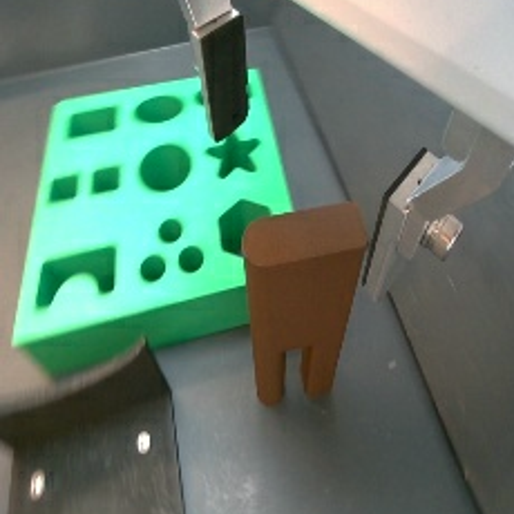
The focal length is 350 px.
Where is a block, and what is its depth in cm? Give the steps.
Location: (139, 222)
Edges: (30, 243), (290, 197)
Apparent size = √((290 − 30)² + (243 − 197)²) = 264 px
Physical size ≈ 23.0 cm
Distance = focal length × physical size ÷ apparent size = 350 × 23.0 ÷ 264 = 30.5 cm
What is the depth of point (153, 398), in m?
0.281
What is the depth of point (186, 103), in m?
0.388
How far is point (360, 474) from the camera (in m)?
0.266
